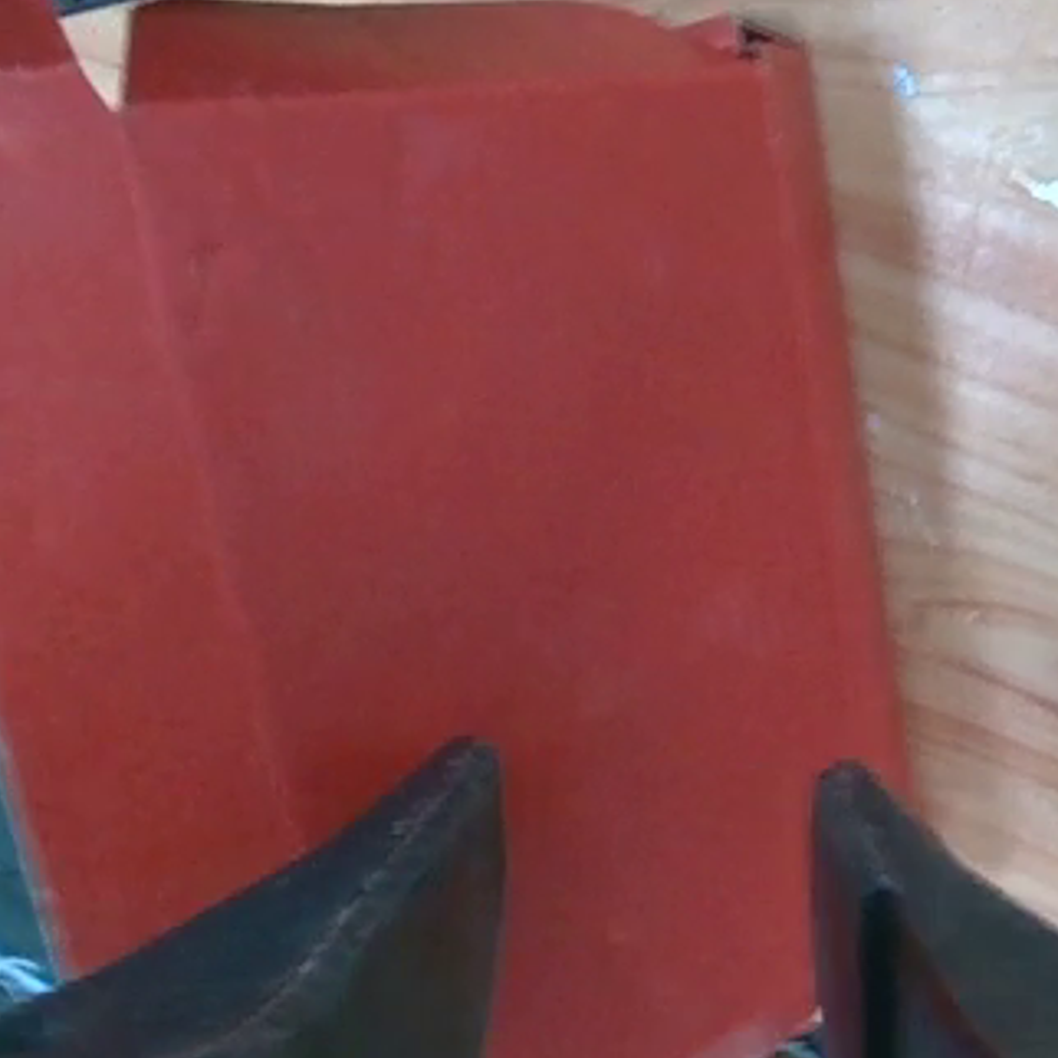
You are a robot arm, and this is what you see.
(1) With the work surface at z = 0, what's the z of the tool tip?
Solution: 74 millimeters.
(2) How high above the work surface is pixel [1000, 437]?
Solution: 0 millimeters.
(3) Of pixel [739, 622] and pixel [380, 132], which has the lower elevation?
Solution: Pixel [739, 622].
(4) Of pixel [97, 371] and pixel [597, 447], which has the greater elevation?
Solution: Pixel [97, 371].
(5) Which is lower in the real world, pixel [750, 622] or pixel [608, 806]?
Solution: Pixel [750, 622].
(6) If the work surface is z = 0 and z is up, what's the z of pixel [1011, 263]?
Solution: 0 millimeters.
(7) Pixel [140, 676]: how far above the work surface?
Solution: 105 millimeters.
